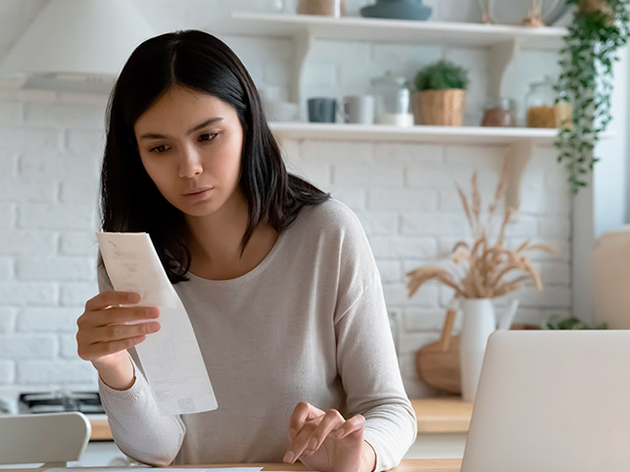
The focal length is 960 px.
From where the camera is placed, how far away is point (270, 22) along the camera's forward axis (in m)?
3.09

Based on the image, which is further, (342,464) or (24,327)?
(24,327)

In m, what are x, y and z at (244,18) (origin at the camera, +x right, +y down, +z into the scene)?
(-0.22, -0.68, 3.03)

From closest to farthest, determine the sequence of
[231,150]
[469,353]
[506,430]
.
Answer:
1. [506,430]
2. [231,150]
3. [469,353]

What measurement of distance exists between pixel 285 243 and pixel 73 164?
163 centimetres

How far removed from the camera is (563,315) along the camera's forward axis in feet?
11.3

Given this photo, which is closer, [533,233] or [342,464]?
[342,464]

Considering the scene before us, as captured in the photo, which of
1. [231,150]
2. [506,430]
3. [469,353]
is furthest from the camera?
[469,353]

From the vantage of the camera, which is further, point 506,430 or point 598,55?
point 598,55

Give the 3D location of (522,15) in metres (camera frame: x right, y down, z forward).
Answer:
(0.71, -0.75, 3.30)

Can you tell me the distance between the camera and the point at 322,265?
1.66 meters

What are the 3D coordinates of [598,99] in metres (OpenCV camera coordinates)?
(0.98, -0.47, 3.36)

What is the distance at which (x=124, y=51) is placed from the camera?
2800 millimetres

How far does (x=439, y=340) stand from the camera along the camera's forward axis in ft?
10.7

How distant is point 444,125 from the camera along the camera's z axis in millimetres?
3189

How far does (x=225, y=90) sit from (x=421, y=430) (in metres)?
1.43

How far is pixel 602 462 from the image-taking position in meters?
1.15

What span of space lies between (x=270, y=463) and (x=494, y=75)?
2.19 meters

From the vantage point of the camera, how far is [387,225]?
3304mm

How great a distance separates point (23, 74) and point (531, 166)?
1.75m

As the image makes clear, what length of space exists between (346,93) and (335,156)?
0.22 metres

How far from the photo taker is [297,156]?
10.7 ft

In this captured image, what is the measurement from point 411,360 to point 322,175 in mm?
700
